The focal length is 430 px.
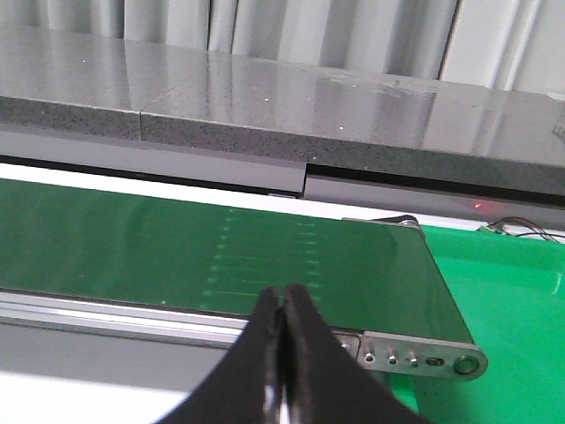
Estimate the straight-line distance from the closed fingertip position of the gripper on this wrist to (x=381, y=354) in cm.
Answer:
18.2

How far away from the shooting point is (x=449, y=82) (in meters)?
1.10

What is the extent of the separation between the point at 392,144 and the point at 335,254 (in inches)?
10.20

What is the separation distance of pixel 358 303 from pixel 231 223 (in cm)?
13.6

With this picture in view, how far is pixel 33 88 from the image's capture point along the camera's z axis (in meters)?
0.59

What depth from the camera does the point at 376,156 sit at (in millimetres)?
567

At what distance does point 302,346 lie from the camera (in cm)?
8.3

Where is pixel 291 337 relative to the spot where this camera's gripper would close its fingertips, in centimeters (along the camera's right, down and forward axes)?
(-0.1, -0.4, -2.9)

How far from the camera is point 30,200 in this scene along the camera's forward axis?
0.38 meters

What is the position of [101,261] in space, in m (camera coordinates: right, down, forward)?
(-0.128, 0.042, 0.313)

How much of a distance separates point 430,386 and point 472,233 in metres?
0.23

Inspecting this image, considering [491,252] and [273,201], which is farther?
[273,201]

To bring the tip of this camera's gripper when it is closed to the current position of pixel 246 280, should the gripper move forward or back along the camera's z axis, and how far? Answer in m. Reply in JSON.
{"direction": "forward", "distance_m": 0.195}

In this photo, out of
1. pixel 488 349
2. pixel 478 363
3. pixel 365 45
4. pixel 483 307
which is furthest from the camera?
pixel 365 45

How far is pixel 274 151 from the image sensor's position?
1.877 feet

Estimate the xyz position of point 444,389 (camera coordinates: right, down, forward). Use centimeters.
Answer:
(12.5, 14.2, 33.3)

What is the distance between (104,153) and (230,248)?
0.33 m

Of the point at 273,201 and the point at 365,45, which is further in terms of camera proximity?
the point at 365,45

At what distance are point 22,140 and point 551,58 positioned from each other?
1165 mm

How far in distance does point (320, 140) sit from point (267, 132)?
69mm

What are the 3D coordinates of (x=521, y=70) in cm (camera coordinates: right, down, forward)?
(60.5, -32.9, 109.8)

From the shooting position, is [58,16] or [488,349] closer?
[488,349]

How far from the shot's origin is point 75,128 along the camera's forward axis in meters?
0.57

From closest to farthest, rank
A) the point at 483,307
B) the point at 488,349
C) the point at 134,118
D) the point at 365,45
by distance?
the point at 488,349 → the point at 483,307 → the point at 134,118 → the point at 365,45

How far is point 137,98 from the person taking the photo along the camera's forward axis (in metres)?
0.61

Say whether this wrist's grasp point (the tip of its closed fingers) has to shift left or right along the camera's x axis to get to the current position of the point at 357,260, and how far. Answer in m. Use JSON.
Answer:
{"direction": "right", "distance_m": 0.061}

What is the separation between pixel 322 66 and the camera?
1076mm
